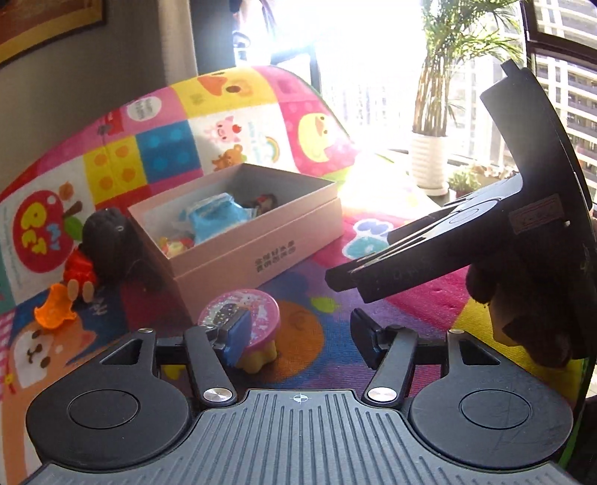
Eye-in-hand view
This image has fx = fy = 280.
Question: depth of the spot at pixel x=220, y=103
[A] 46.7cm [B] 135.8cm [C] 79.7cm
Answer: [A]

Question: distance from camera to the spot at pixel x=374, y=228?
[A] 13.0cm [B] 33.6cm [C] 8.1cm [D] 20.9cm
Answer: [B]

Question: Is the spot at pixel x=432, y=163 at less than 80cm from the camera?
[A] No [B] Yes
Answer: [A]

